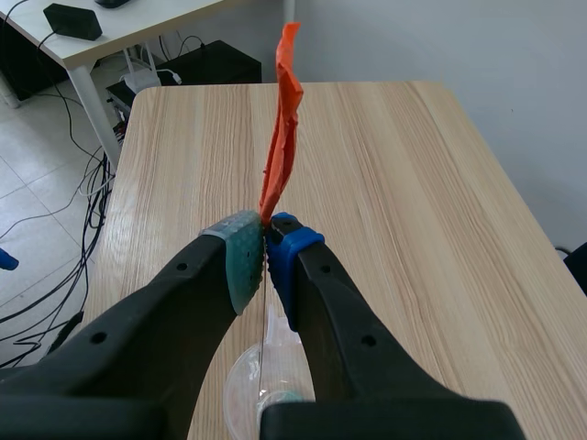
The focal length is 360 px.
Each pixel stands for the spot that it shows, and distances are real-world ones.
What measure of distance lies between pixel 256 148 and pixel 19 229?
1252 mm

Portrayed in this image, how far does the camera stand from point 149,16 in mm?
835

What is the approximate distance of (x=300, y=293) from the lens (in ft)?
0.32

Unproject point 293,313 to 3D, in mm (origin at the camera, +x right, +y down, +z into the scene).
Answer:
(-2, 28, 104)

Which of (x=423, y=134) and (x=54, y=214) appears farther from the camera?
(x=54, y=214)

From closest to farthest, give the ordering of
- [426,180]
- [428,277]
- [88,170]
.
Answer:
[428,277]
[426,180]
[88,170]

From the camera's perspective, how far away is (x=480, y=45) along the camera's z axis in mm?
875

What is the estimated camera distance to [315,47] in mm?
1232

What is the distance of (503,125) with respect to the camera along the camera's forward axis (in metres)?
0.95

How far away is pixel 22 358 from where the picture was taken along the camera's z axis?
106.9 cm

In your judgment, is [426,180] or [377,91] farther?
[377,91]

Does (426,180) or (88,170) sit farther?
(88,170)

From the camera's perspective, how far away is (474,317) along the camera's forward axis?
429 mm

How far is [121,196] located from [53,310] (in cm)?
92.5

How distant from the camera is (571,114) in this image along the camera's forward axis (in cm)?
82.3

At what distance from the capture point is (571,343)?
16.37 inches

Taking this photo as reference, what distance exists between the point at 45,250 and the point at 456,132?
1.40 metres

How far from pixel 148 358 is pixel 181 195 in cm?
47.1

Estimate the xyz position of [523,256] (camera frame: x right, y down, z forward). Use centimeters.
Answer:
(30.7, 5.3, 48.7)

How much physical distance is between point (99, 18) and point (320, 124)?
605 millimetres

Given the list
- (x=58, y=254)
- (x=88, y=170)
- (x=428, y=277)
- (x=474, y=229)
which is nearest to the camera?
(x=428, y=277)

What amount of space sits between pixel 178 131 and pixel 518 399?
59.2cm

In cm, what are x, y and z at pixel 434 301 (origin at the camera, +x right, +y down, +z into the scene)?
(16.5, 10.2, 43.8)
